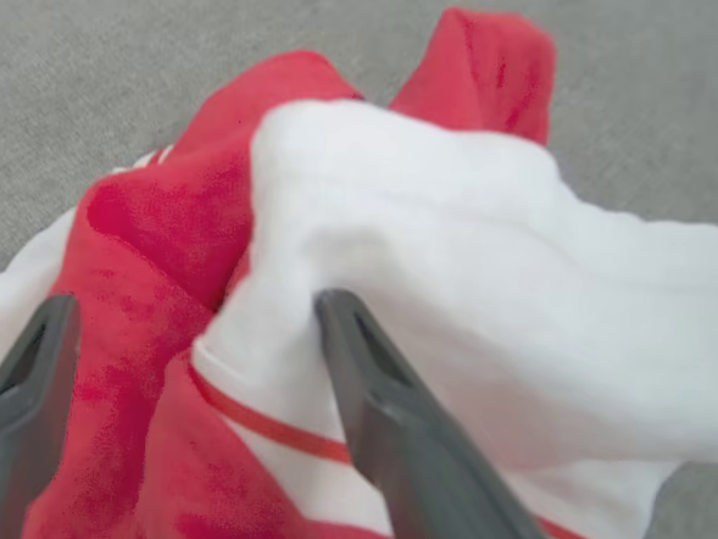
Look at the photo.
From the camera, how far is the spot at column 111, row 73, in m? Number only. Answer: 0.221
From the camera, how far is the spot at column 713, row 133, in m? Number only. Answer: 0.290
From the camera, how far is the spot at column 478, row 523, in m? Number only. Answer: 0.069
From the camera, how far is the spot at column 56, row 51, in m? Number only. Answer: 0.222
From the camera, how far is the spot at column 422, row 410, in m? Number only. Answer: 0.079
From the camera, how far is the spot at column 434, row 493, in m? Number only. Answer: 0.071
